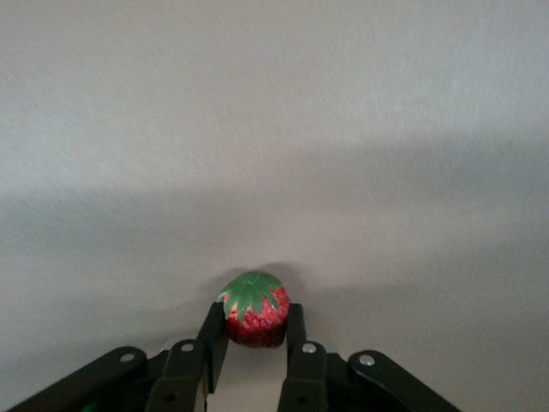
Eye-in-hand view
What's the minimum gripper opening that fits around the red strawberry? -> 28 millimeters.
